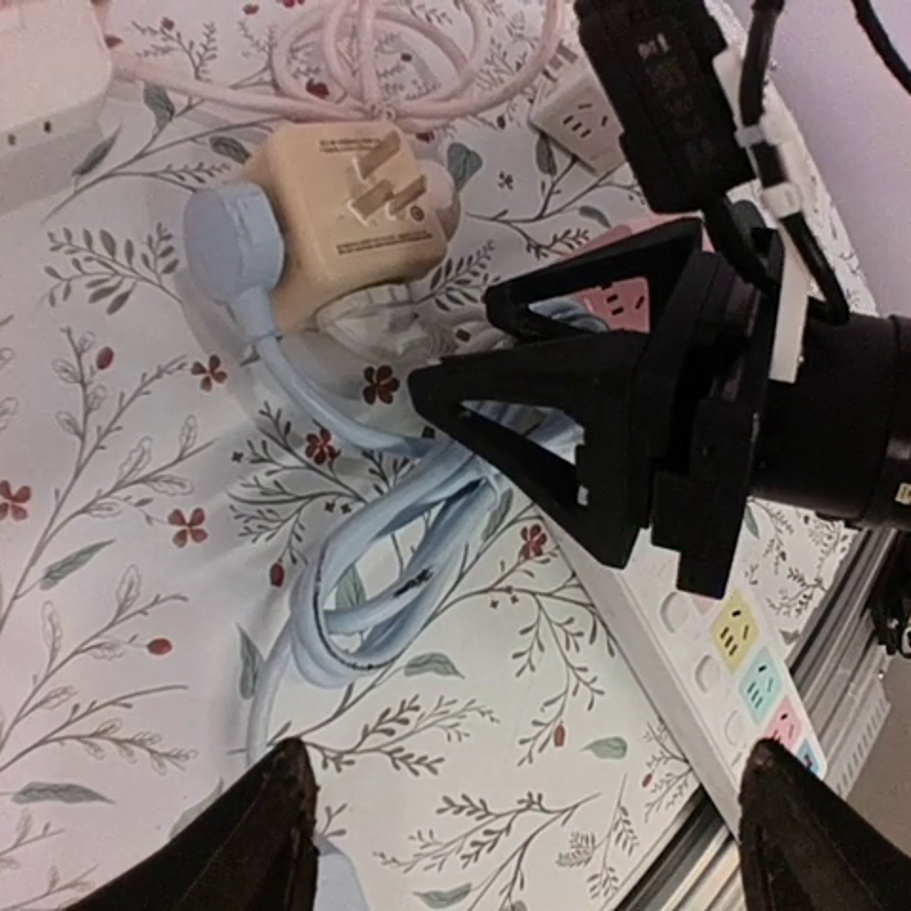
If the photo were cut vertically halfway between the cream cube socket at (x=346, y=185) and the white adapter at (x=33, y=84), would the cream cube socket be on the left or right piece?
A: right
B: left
A
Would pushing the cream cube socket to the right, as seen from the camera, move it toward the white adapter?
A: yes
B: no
B
